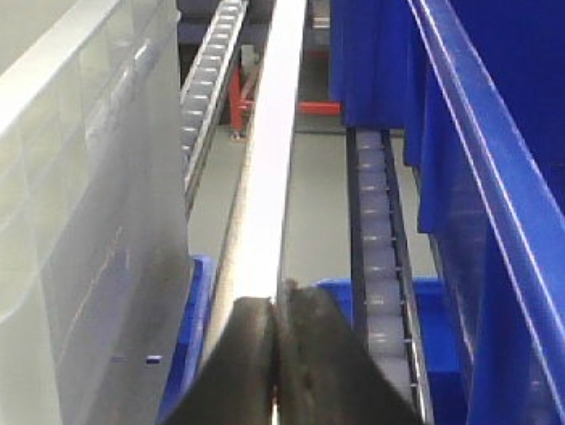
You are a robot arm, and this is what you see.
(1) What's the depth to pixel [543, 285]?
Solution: The distance from the camera to pixel [543, 285] is 217 mm.
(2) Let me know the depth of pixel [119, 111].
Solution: The distance from the camera to pixel [119, 111] comes out to 311 mm.
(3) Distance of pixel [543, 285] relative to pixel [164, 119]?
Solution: Pixel [164, 119] and pixel [543, 285] sit about 242 mm from each other.
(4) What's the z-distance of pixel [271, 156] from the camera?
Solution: Looking through the camera, pixel [271, 156] is about 553 mm away.
